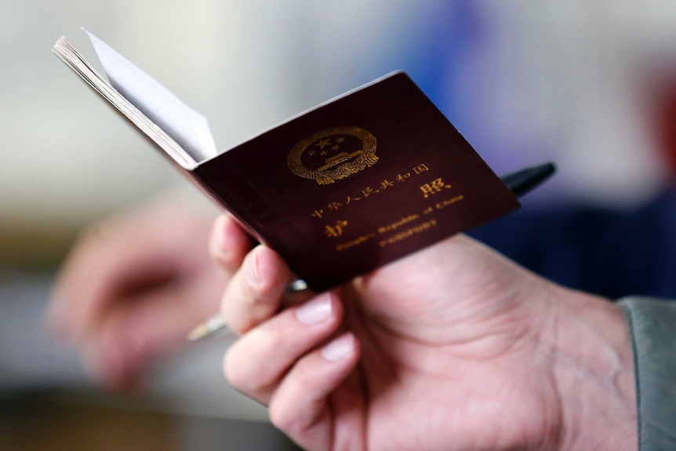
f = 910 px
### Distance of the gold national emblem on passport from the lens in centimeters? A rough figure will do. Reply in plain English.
The image puts the gold national emblem on passport at a depth of 31 centimetres.

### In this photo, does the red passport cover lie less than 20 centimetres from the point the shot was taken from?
no

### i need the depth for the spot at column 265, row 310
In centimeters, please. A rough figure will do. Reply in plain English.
The range from the camera to the spot at column 265, row 310 is 40 centimetres.

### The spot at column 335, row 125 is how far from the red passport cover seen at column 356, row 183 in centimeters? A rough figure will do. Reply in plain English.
From the red passport cover seen at column 356, row 183 to the spot at column 335, row 125 it is 3 centimetres.

